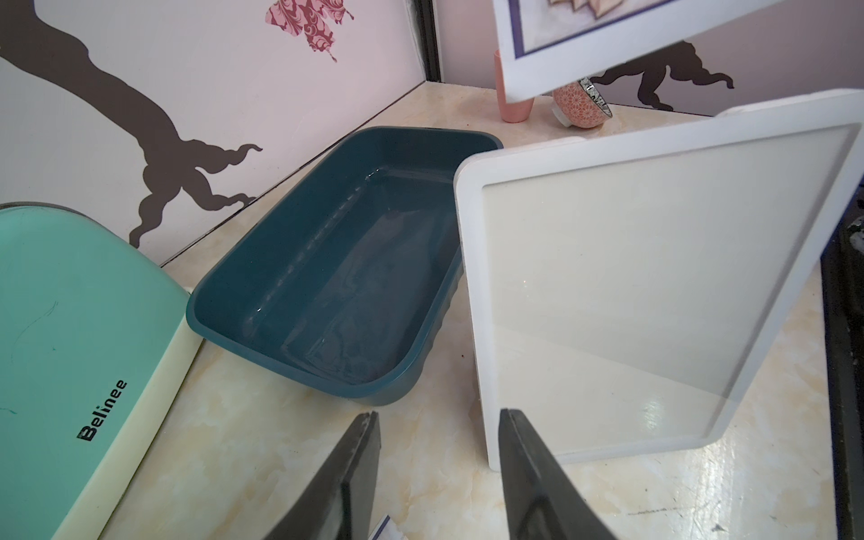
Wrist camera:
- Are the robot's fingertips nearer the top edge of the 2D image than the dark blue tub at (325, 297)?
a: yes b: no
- b
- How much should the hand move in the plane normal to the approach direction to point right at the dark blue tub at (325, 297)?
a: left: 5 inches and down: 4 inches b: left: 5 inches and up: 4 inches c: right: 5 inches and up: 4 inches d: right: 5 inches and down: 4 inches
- a
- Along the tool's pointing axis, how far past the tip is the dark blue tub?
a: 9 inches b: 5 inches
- a
